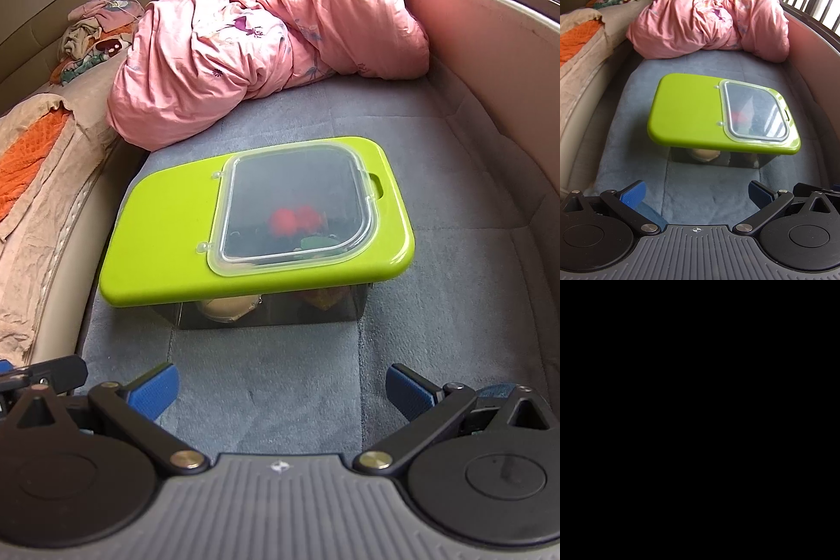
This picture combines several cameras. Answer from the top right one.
The camera depth at point (758, 26) is 62 centimeters.
The actual distance between the pink quilt at (708, 28) and the beige padded wall at (825, 71) is close to 56 centimeters.
Seen from the camera, the beige padded wall at (825, 71) lies at a depth of 52 centimeters.
In the real scene, the lime-green lid at (687, 112) and point (579, 131) are separated by 65 centimeters, point to point.
